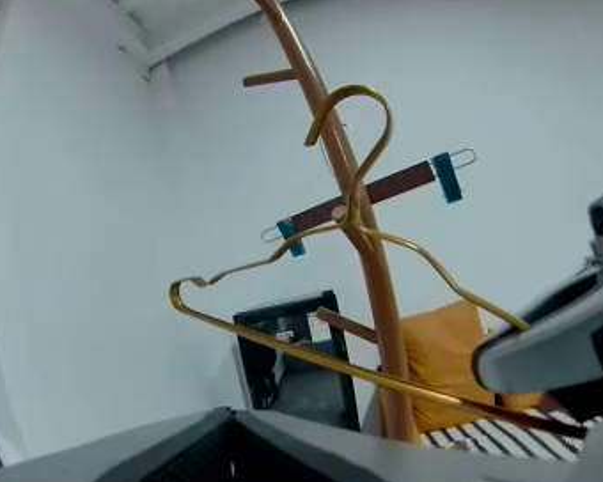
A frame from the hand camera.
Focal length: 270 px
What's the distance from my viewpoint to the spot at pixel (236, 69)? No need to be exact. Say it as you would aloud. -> one hundred fifty-one centimetres
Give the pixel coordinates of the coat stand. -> (344, 160)
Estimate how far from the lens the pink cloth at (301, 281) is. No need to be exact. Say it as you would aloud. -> no pink cloth visible
